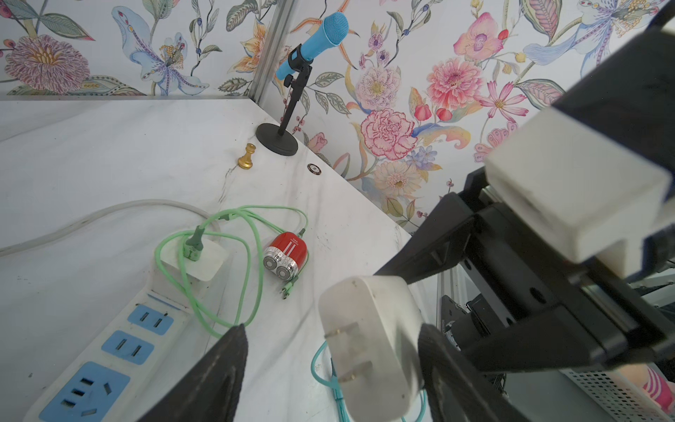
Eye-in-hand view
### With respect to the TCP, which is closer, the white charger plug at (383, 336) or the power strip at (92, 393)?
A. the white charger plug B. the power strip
A.

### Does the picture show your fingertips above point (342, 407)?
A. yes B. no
A.

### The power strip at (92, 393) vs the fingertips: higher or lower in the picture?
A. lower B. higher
A.

